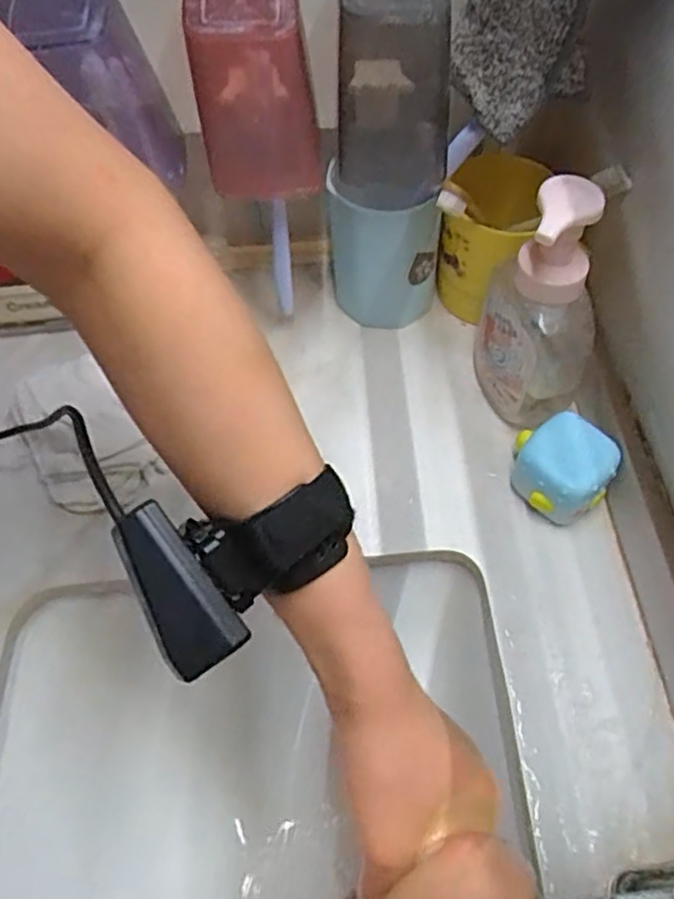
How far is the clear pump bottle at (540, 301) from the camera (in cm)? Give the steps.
Endpoints: (580, 176), (510, 426)
True size ≈ 16.3 cm
Size in pixels = sqrt((580 - 510)^2 + (426 - 176)^2) = 260 px
Focal length ≈ 670 px
Depth = focal length * true size / size in pixels = 670 * 16.3 / 260 = 42.0 cm
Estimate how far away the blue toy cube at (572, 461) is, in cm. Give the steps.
Endpoints: (519, 434), (603, 497)
True size ≈ 6.7 cm
Size in pixels = sqrt((603 - 519)^2 + (497 - 434)^2) = 105 px
Depth = focal length * true size / size in pixels = 670 * 6.7 / 105 = 42.8 cm
